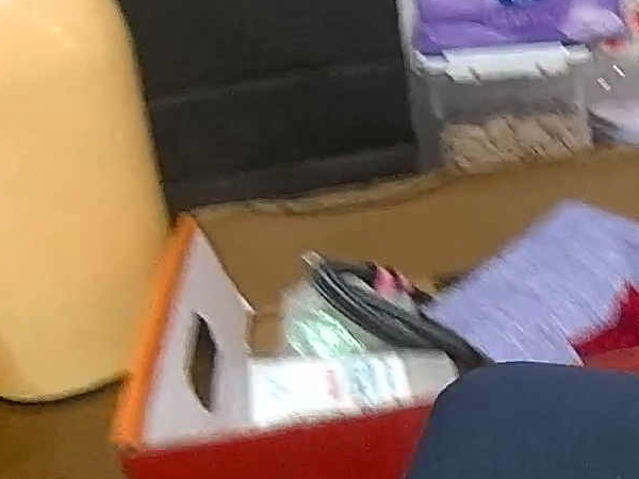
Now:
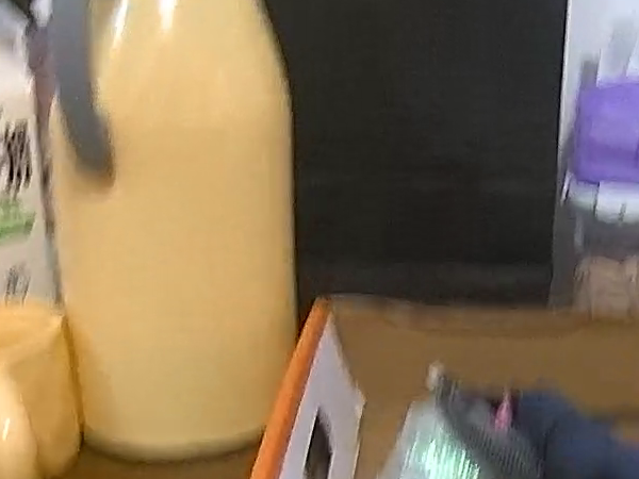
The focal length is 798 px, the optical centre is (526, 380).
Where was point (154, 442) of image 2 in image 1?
[57, 384]
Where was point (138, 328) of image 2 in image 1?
[20, 277]
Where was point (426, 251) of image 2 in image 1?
[290, 149]
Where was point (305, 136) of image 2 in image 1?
[154, 63]
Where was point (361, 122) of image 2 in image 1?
[205, 38]
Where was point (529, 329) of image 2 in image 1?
[395, 200]
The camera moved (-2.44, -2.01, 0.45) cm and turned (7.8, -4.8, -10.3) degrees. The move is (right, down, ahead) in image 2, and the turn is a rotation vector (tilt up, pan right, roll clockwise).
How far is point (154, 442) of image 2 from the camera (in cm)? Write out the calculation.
Match in image 1: (57, 384)
Lens distortion: too large to triangulate
Depth by eye ≈ 39.5 cm
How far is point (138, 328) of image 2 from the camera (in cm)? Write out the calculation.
Match in image 1: (20, 277)
Lens distortion: too large to triangulate
Depth by eye ≈ 37.2 cm
